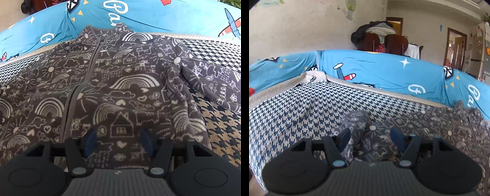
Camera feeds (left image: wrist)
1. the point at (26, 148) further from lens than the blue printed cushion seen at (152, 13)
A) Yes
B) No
B) No
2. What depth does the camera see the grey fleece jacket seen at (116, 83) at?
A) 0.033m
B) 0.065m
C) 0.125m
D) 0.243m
D) 0.243m
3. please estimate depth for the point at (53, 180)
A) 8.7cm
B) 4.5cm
B) 4.5cm
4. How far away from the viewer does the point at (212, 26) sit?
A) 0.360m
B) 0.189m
A) 0.360m
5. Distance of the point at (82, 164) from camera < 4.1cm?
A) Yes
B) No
B) No
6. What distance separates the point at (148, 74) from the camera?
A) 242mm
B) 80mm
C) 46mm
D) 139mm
A) 242mm
